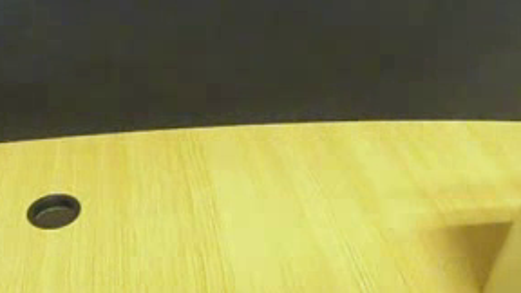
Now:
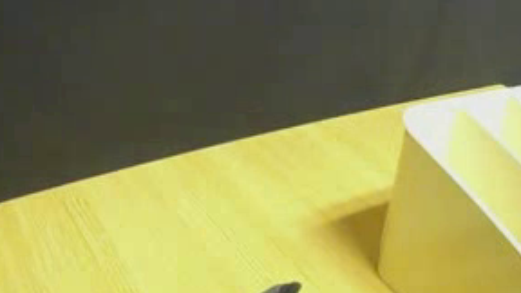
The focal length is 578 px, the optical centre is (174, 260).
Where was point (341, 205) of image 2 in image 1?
[462, 212]
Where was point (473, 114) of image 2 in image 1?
out of view
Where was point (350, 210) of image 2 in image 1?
[470, 220]
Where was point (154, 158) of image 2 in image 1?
[285, 121]
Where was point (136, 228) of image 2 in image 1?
[244, 188]
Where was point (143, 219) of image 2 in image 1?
[254, 181]
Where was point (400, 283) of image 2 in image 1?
out of view
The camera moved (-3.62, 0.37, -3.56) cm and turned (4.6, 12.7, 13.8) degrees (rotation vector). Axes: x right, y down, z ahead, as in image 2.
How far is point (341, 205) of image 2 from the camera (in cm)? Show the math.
Same point in image 1: (462, 212)
Lens distortion: too large to triangulate
Depth by eye ≈ 70.1 cm
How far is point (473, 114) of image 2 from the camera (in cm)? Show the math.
Same point in image 1: out of view, so can't triangulate
Depth by eye ≈ 50.0 cm
